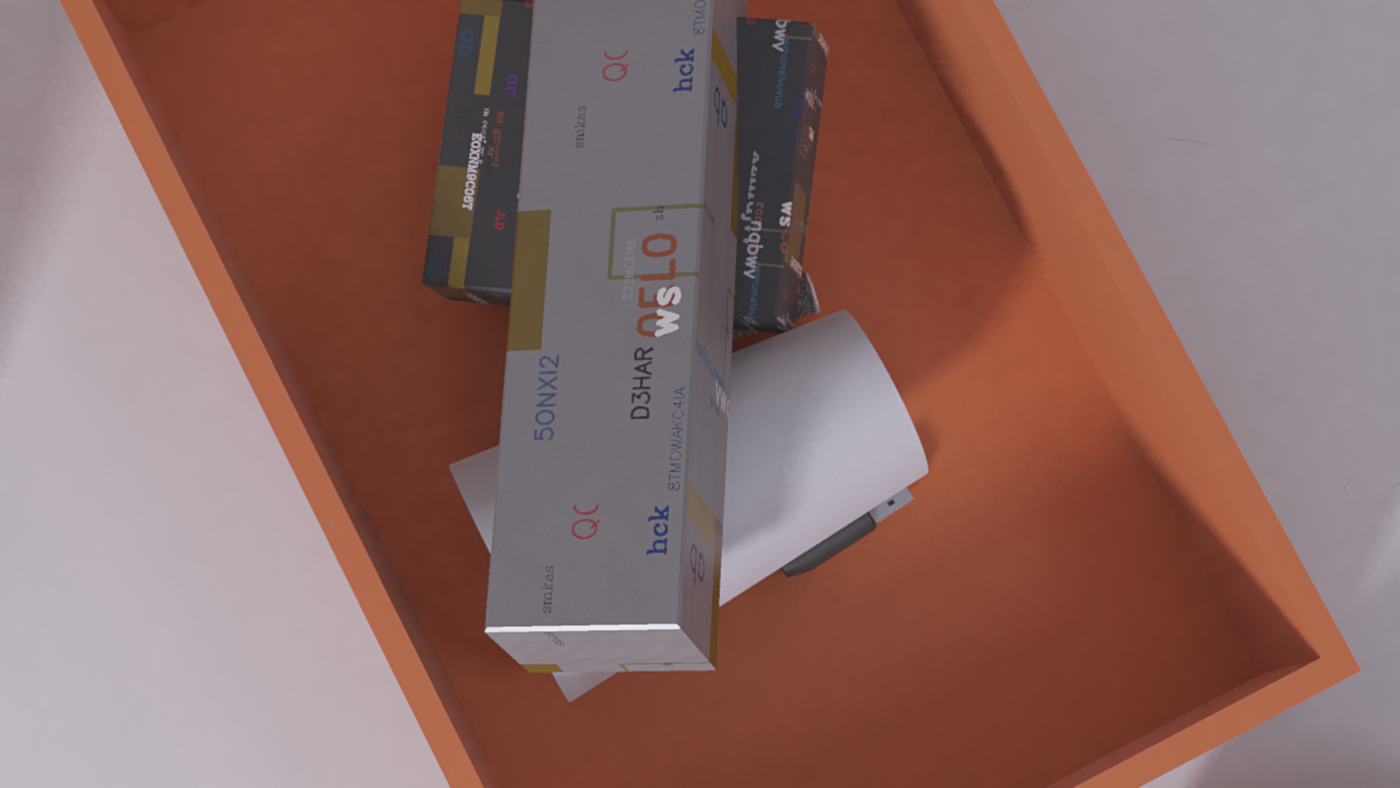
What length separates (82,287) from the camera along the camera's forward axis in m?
0.743

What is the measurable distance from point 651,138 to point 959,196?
0.371ft

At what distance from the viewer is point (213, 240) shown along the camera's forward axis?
2.217ft

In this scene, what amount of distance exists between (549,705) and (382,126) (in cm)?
16.0

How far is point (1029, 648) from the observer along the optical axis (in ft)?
2.379

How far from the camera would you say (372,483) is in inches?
28.83

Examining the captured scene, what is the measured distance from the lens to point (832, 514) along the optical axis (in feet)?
2.247

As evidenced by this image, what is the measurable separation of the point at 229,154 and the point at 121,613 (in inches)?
4.89

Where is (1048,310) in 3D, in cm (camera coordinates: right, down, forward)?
(9.2, -2.2, 73.8)

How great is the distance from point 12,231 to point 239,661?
0.427 feet

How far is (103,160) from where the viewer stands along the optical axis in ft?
2.456

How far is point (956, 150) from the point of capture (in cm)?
74.5

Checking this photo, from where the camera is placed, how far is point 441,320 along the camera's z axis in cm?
73.9

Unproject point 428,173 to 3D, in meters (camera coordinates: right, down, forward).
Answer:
(-0.072, -0.058, 0.745)

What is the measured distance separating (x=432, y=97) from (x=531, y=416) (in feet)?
0.448

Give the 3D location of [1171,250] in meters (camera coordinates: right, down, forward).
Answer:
(0.125, -0.038, 0.744)

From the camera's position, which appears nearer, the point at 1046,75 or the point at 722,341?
the point at 722,341

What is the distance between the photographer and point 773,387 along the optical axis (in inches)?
26.73

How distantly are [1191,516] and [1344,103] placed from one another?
124 millimetres
